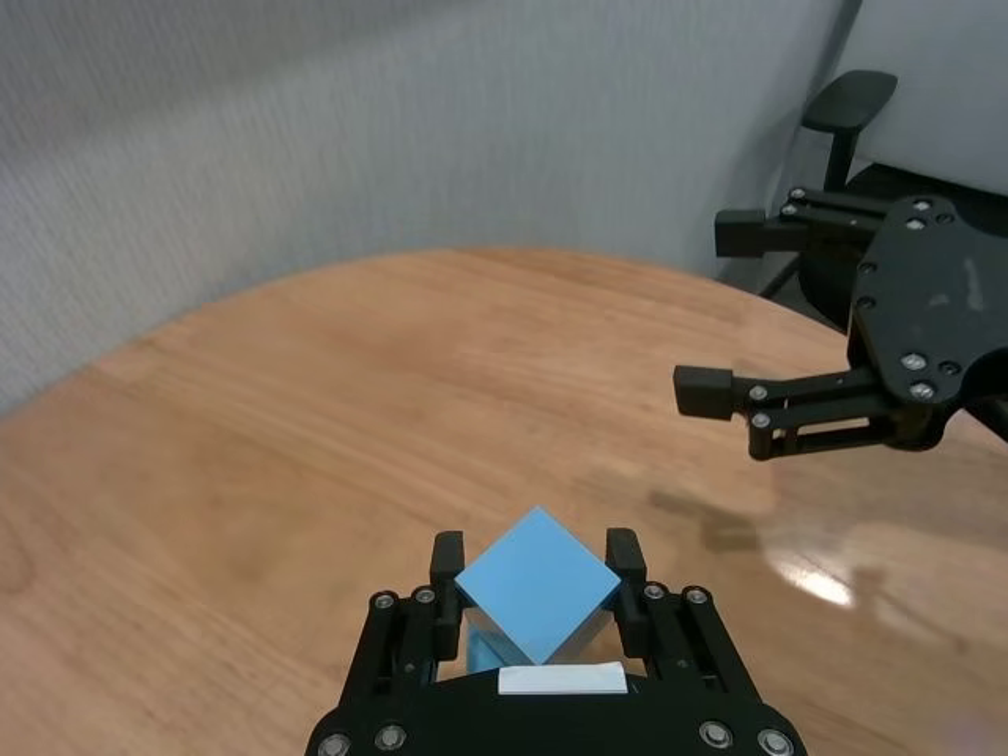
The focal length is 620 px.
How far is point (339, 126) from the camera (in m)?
0.435
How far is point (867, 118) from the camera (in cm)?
89.5
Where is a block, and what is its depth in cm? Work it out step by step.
Pixel: (537, 586)
Edge pixels: (488, 548), (585, 645)
Size in pixels = √((585 - 488)² + (645 - 548)²) = 137 px
Real size ≈ 3.4 cm
Distance from the camera = focal length · real size / size in pixels = 620 · 3.4 / 137 = 15.4 cm
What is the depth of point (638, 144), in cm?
74.5
